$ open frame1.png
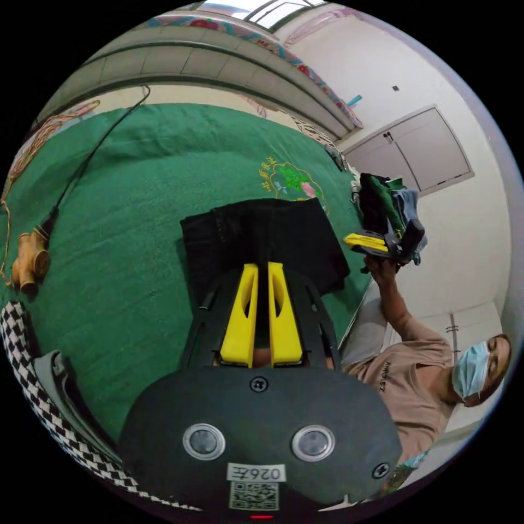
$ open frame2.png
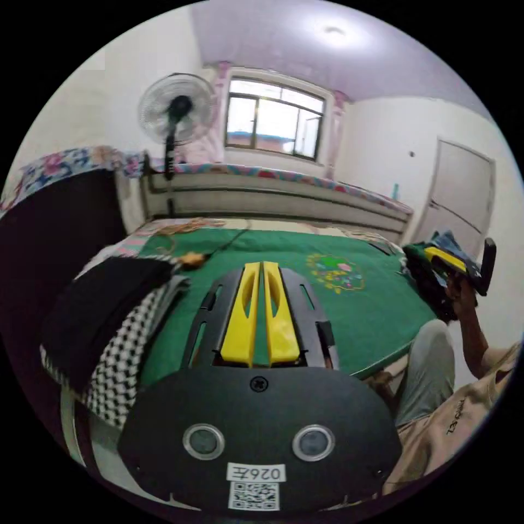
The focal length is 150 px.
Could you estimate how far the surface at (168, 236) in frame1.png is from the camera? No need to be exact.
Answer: 7 in
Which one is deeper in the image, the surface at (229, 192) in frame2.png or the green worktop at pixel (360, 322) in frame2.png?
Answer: The surface at (229, 192) in frame2.png
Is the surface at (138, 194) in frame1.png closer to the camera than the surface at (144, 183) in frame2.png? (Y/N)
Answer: Y
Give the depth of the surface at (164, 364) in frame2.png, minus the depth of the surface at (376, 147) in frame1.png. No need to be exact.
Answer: -45 in
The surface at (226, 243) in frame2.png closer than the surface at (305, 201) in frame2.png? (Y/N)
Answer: Y
